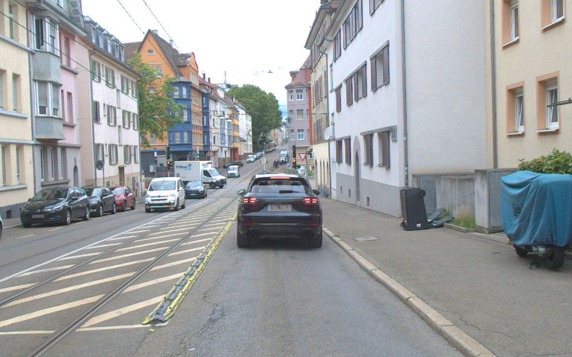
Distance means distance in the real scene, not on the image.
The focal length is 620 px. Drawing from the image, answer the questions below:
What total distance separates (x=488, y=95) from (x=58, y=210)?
54.2 ft

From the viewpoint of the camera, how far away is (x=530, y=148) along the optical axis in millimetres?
17588

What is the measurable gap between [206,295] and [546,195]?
483cm

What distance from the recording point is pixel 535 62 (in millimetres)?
16975

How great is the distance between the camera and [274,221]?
13.3 m

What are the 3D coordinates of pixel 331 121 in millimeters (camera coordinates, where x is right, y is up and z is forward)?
(3066, 3652, 41233)

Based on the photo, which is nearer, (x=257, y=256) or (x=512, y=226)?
(x=512, y=226)

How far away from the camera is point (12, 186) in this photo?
29025mm

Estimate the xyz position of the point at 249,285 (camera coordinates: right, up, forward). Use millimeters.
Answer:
(-549, -1532, 9287)

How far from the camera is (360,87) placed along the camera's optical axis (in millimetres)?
28630

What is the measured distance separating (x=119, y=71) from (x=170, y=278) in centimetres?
4456

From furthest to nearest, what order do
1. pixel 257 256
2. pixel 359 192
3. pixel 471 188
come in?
pixel 359 192 → pixel 471 188 → pixel 257 256

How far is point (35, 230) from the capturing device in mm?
22769

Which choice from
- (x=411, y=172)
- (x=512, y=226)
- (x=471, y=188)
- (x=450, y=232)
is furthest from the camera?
(x=411, y=172)

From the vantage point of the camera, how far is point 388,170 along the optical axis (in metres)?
22.6

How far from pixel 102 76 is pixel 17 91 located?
1602cm

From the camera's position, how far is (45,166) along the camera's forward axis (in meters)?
34.1

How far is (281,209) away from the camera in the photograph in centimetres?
1336

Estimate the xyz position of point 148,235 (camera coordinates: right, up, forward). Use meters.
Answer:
(-4.18, -1.65, 18.80)

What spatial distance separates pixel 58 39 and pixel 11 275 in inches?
1051

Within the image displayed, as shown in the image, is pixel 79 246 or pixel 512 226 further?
pixel 79 246

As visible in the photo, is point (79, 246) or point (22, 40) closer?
point (79, 246)

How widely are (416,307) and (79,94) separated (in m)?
39.6
